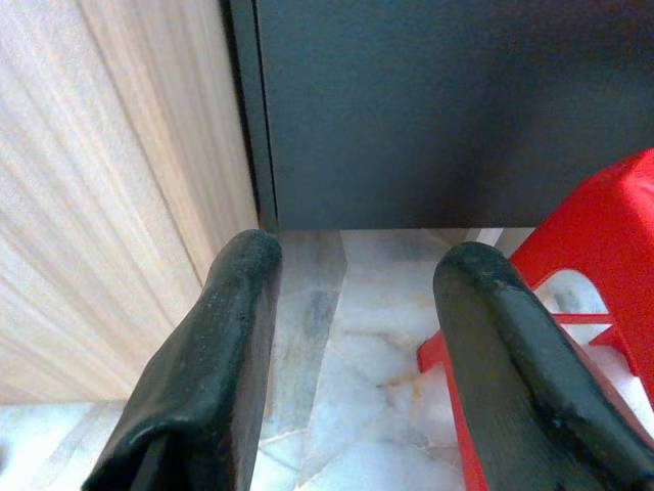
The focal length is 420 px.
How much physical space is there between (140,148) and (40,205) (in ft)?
0.246

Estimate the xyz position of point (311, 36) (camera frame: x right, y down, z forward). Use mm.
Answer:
(-14, -162, 321)

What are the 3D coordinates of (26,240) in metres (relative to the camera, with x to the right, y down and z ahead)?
(-0.177, -0.002, 0.239)

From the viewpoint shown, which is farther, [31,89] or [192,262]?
[192,262]

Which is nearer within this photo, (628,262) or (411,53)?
(628,262)

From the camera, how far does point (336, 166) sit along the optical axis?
1.424 feet

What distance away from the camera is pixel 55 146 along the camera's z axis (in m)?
0.184

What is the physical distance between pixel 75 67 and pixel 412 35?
0.828 ft

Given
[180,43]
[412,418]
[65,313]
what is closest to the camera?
[180,43]

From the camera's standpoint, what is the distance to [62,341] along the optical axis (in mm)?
358

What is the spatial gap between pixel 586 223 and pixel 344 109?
0.220 metres

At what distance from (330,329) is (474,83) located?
455 millimetres

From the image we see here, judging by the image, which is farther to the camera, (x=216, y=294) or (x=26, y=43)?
(x=26, y=43)

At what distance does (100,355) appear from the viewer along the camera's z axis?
0.388 meters

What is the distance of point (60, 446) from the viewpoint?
1.856 feet

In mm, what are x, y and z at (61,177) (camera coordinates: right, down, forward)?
(-129, -32, 199)

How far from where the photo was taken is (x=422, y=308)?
0.729 m

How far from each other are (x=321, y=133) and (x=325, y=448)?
43.3 cm

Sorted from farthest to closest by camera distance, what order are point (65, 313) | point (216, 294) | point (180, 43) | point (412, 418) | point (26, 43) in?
point (412, 418) → point (65, 313) → point (180, 43) → point (26, 43) → point (216, 294)

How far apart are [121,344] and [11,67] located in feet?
0.891

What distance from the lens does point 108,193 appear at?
0.209 m

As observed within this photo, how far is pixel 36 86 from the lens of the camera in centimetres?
16.0

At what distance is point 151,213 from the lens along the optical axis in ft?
0.725
